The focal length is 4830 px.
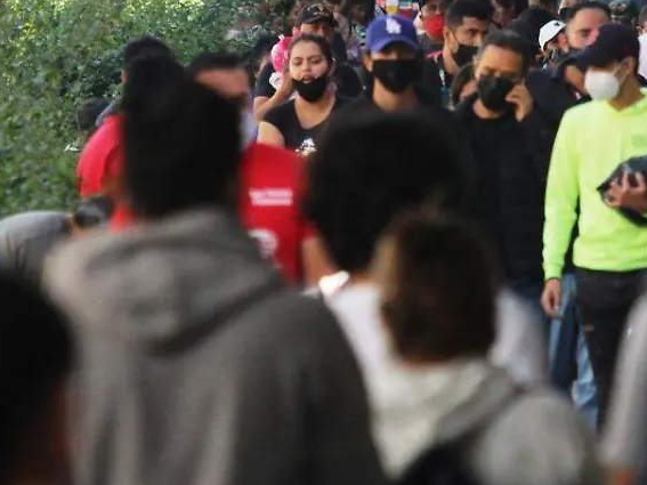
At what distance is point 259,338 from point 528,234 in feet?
37.4

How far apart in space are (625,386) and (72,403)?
2.51m

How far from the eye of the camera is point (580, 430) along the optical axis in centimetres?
807

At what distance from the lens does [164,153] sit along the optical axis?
7940 millimetres

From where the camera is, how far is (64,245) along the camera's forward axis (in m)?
8.27

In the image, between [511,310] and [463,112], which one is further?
[463,112]

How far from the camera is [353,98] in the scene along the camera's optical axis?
65.7 feet

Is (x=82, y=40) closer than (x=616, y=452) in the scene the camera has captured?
No

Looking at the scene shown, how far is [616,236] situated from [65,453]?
12.5 meters

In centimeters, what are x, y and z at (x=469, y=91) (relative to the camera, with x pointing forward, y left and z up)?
(2003, -61, 63)

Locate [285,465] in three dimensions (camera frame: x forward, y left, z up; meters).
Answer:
(7.60, 0.06, -0.35)

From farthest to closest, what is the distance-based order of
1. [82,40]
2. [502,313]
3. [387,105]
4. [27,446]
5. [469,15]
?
[469,15] → [82,40] → [387,105] → [502,313] → [27,446]

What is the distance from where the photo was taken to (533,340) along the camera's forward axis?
9417 mm

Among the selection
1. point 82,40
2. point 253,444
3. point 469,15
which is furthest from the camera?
point 469,15

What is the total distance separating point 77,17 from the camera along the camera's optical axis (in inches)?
914

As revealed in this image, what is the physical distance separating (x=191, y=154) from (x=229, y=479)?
0.64 metres

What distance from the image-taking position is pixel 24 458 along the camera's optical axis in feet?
18.1

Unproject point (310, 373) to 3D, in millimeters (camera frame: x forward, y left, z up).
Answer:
(7574, 20, -206)

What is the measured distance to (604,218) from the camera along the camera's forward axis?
18.1m

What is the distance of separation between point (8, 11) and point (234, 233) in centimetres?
1456

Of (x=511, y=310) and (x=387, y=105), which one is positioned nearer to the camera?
(x=511, y=310)

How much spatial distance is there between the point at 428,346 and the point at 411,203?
1.07 metres

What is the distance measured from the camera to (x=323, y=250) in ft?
30.6
